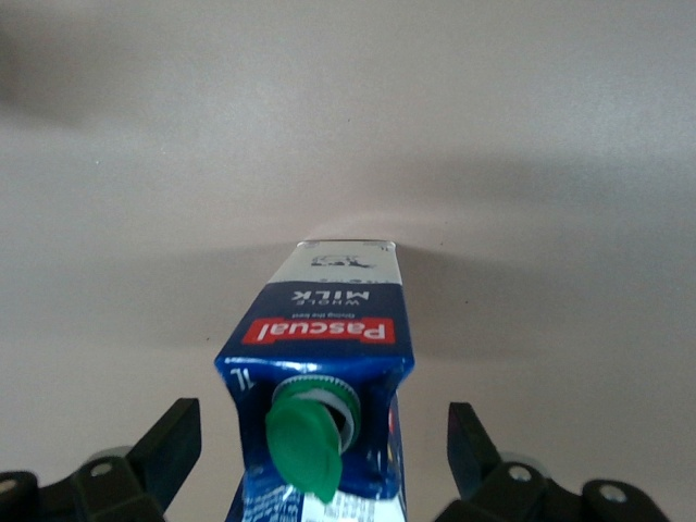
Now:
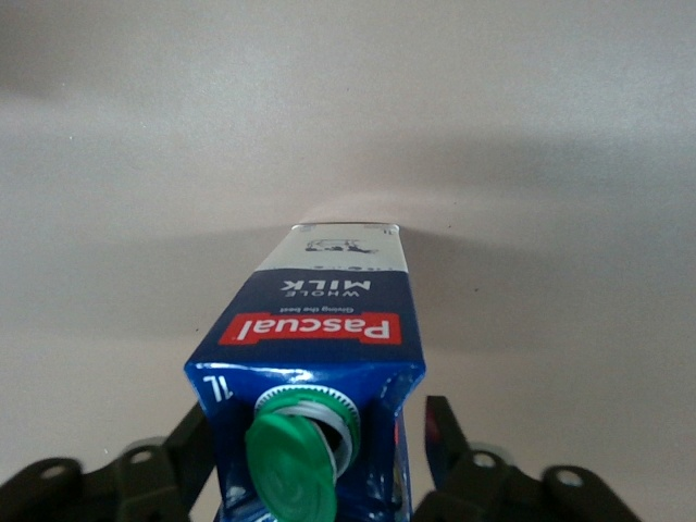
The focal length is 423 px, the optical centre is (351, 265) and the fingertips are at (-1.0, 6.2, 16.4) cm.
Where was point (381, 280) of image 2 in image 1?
[378, 290]
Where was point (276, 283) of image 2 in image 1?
[287, 293]
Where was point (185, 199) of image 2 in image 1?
[199, 218]
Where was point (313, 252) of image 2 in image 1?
[318, 267]
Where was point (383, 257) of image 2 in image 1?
[380, 271]
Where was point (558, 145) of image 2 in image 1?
[551, 165]
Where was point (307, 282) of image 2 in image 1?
[314, 292]
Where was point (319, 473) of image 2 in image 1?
[327, 449]
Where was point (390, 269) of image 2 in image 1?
[387, 281]
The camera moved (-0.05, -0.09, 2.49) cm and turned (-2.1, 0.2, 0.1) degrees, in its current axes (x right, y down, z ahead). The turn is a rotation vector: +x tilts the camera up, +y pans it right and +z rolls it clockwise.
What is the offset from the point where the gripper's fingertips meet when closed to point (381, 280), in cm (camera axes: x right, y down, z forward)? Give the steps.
Same point in image 1: (378, 290)
Lens distortion: small
With the camera's turn undone = (378, 290) rotated by (2.1, -0.2, -0.1) degrees = (377, 274)
Disparity in y = 274 - 280 = -6 px, too small to triangulate
Depth by eye ≈ 18.0 cm
Right of the camera = (x - centre x) · depth / focal length = (381 - 351) · 18.0 / 423 = 1.3 cm
Down from the camera = (y - centre y) · depth / focal length = (280 - 265) · 18.0 / 423 = 0.6 cm
Offset = (right, down, depth) - fingertips = (1.3, 0.6, 18.0) - (-1.0, 6.2, 16.4) = (2.3, -5.6, 1.6) cm
Between the fingers? no
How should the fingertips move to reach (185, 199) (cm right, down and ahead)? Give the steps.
Same point in image 1: (199, 218)
Lens distortion: small
With the camera's turn undone = (199, 218) rotated by (2.1, -0.2, -0.1) degrees = (197, 202)
Disparity in x = 197 - 185 = 12 px
Pixels from centre = 197 - 351 = -154 px
Depth = (focal length · move right - pixels from centre · move ahead) / disparity = (423 · (-0.05) - (-154) · 2.49) / 12 = (-21.15 - (-383.46)) / 12 = 362.31 / 12 = 30.2 cm
Right of the camera = (x - centre x) · depth / focal length = (185 - 351) · 30.2 / 423 = -11.9 cm
Down from the camera = (y - centre y) · depth / focal length = (199 - 265) · 30.2 / 423 = -4.7 cm
Offset = (right, down, depth) - fingertips = (-11.9, -4.7, 30.2) - (-1.0, 6.2, 16.4) = (-10.9, -10.9, 13.8) cm
Between the fingers? no
